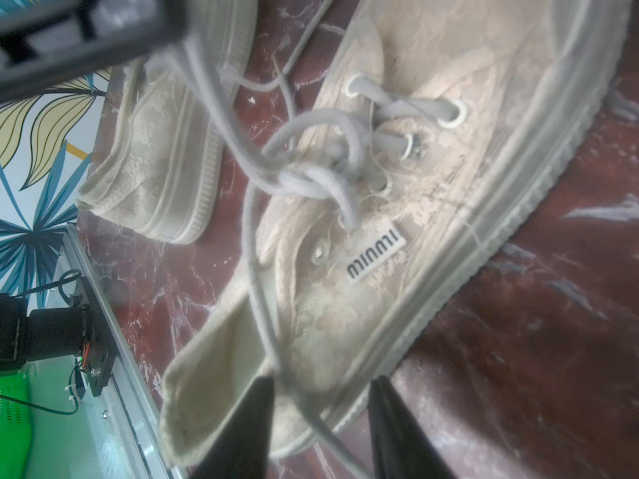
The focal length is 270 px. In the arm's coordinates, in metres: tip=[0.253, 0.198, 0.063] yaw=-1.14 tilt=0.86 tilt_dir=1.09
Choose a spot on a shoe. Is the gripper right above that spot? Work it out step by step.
Shoe: pixel (151, 188)
Spot straight below the gripper: (328, 385)
Gap right in the picture: about -0.164 m
Gap up in the picture: about 0.103 m
Picture right, in the arm's axes = (cos(yaw), sin(yaw)) = (cos(-1.14), sin(-1.14)) = (0.418, -0.909)
Picture up, in the arm's axes = (-sin(yaw), cos(yaw)) = (0.909, 0.418)
Move = gap right * picture right + gap up * picture up = -0.164 * (0.418, -0.909) + 0.103 * (0.909, 0.418) = (0.025, 0.192) m
New position = tip + move = (0.253, 0.198) + (0.025, 0.192) = (0.278, 0.390) m
Distance to move = sqrt(0.025^2 + 0.192^2) = 0.194 m
Lined up (within 0.02 m)? 0.194 >= 0.02, so no
